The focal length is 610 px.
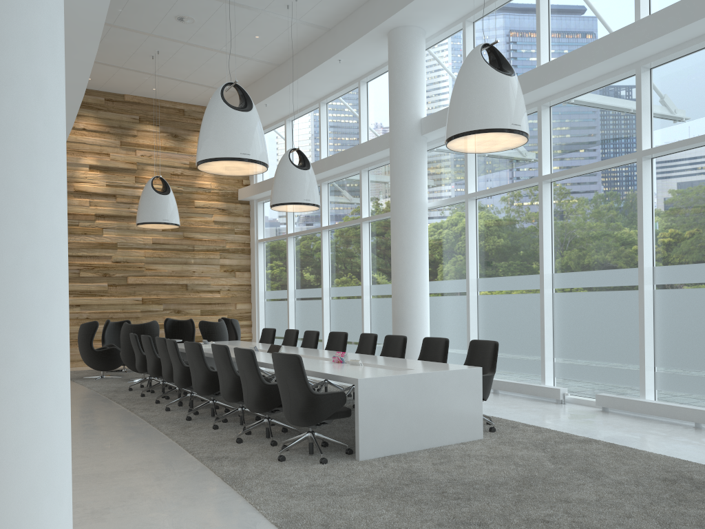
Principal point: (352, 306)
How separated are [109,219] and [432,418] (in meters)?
11.8

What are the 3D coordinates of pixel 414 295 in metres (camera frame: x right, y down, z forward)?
(1.07, -0.20, 10.47)

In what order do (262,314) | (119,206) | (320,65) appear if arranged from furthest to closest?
(262,314)
(119,206)
(320,65)

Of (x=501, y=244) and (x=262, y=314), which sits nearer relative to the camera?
(x=501, y=244)

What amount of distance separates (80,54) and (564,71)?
6.09m

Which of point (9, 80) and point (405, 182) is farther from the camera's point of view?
point (405, 182)

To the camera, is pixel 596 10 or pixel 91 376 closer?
pixel 596 10

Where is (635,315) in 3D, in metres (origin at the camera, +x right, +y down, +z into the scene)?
(3.55, 0.11, 7.67)

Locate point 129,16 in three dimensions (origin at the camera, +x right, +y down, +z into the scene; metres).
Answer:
(-4.06, -5.28, 11.11)

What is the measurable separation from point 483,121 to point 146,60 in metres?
9.71

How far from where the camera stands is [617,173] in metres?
7.86

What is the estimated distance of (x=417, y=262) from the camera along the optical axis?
1047 cm

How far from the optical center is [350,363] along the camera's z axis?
6.69 m

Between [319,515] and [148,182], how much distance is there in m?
10.2

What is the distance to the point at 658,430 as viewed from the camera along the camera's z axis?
256 inches

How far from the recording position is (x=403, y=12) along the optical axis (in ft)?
32.7

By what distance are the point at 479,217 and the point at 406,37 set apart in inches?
132

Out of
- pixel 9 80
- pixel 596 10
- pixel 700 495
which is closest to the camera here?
pixel 9 80

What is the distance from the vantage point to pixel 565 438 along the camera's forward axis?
6151mm

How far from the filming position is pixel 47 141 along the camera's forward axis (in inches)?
112

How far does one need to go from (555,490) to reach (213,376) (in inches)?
169

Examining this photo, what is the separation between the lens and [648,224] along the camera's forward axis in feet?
24.4

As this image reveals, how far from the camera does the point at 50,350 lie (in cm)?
283
